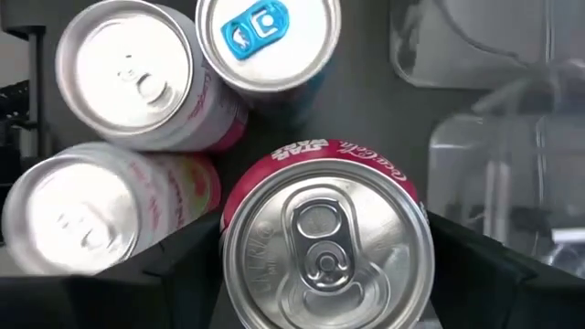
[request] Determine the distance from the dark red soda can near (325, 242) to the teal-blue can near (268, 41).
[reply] approximately 7.5 cm
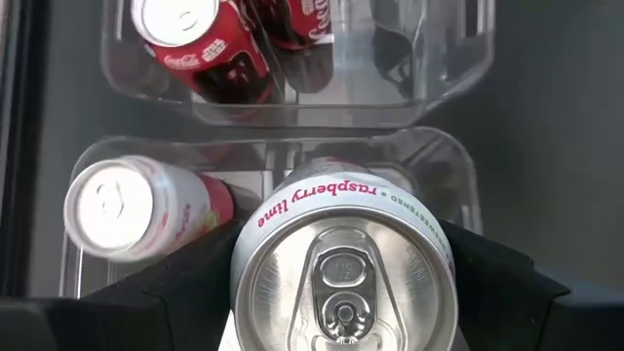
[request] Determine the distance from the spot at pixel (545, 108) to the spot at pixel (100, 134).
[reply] approximately 44.0 cm
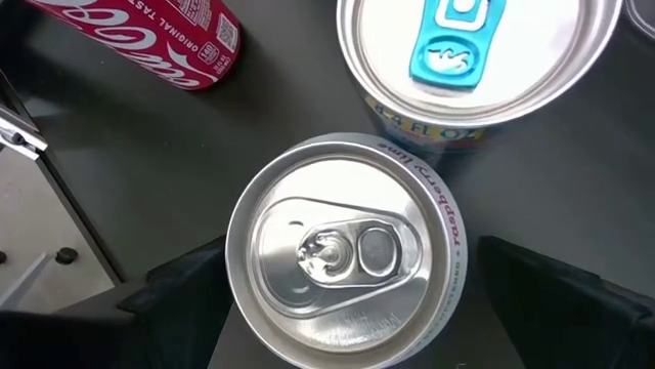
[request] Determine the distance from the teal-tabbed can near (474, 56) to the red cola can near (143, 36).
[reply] approximately 16.6 cm
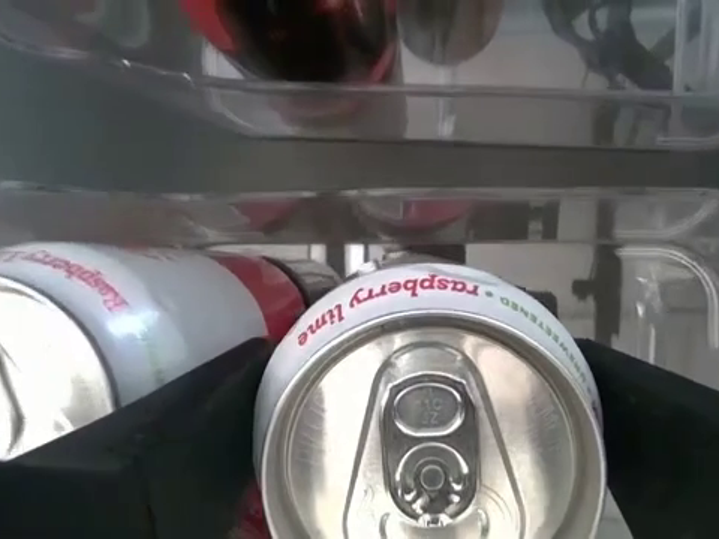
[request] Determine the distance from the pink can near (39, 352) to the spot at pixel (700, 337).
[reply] approximately 21.2 cm
